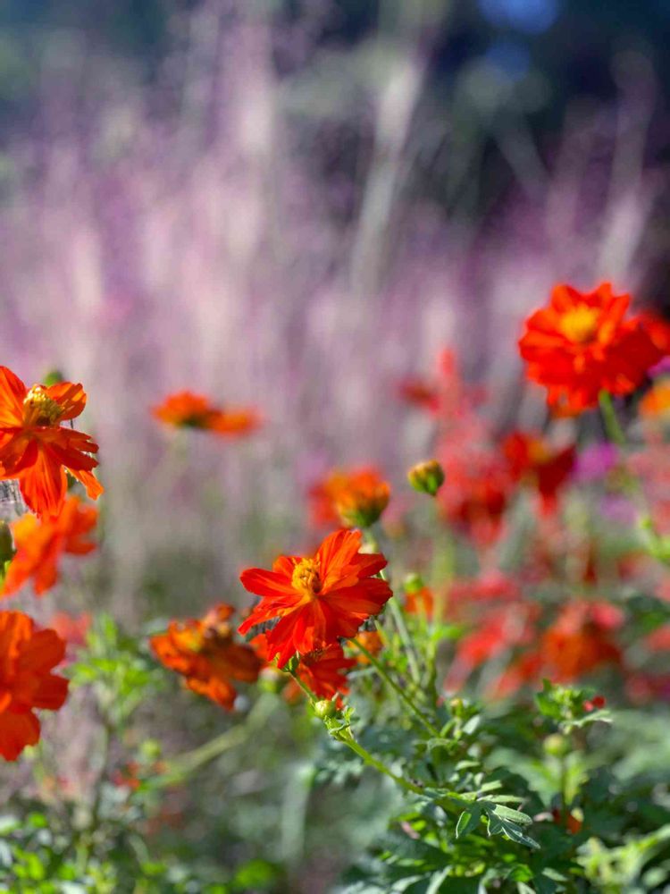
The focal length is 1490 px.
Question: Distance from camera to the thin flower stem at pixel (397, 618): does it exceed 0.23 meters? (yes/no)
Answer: Yes.

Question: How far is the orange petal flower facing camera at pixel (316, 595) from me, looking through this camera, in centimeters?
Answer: 49.6 centimeters.

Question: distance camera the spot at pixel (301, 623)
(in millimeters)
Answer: 493 millimeters.

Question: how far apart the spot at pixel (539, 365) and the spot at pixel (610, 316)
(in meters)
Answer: 0.037 meters.

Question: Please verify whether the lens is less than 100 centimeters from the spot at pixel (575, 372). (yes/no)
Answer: Yes.

